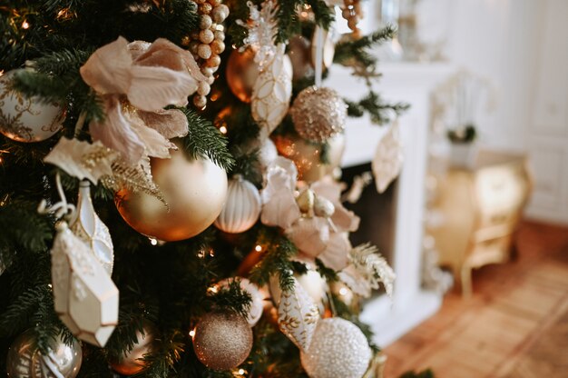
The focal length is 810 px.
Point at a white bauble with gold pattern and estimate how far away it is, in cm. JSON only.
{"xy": [272, 92], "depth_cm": 128.0}
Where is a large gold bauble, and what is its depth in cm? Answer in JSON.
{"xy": [181, 196], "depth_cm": 111.7}
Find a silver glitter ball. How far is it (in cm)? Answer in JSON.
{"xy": [318, 114], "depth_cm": 129.7}
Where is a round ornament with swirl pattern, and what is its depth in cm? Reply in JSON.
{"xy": [239, 206], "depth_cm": 128.0}
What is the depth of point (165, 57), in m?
1.053
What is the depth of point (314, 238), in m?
1.311
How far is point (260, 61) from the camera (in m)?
1.257
